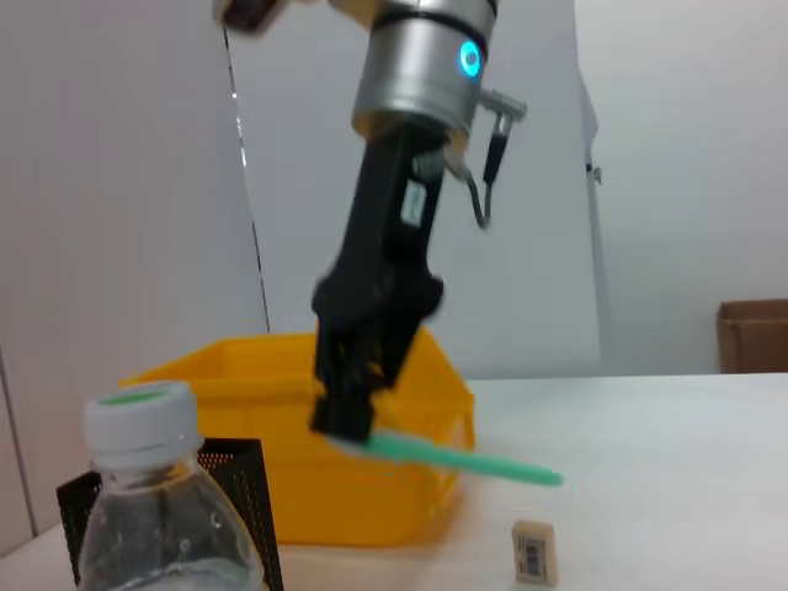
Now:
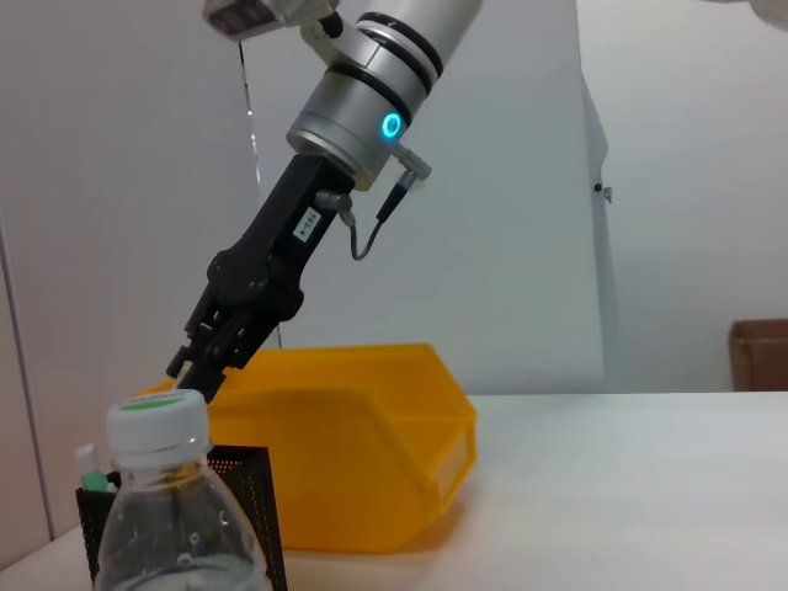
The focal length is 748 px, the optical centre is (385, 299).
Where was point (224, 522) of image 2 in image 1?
[216, 525]
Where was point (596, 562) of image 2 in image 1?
[602, 552]
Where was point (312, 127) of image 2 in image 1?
moved
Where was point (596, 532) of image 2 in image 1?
[601, 521]
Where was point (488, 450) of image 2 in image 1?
[485, 436]
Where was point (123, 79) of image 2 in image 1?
[101, 56]
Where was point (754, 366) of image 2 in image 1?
[742, 346]
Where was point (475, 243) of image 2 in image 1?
[468, 225]
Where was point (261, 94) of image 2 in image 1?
[245, 73]
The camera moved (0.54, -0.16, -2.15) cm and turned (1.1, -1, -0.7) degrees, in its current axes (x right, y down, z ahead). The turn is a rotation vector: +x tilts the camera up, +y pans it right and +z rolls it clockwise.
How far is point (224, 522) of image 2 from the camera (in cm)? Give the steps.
In image 1: (216, 525)
Lens distortion: small
Corrected for the turn = (216, 525) rotated by (-1.1, 1, 0.7) degrees = (226, 538)
Shift in y = 538 - 522 = 16 px
Pixels from centre = 538 - 299 = 239 px
Depth = (focal length * move down - pixels from centre * move ahead) / shift = (748 * (-0.16) - 239 * (-2.15)) / 16 = (-119.68 - (-513.85)) / 16 = 394.17 / 16 = 24.6 cm
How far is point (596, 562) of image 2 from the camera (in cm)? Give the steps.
In image 1: (602, 552)
Lens distortion: small
Corrected for the turn = (602, 552) rotated by (-1.1, 1, 0.7) degrees = (615, 572)
Shift in x = 615 - 596 = 19 px
Pixels from centre = 615 - 385 = 230 px
Depth = (focal length * move right - pixels from centre * move ahead) / shift = (748 * 0.54 - 230 * (-2.15)) / 19 = (403.92 - (-494.5)) / 19 = 898.42 / 19 = 47.3 cm
